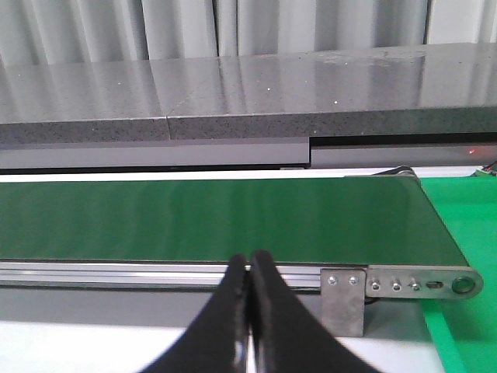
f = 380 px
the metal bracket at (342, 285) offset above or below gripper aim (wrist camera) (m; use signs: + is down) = 0.106
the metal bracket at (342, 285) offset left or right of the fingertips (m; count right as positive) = 0.070
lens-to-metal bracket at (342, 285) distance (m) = 0.288
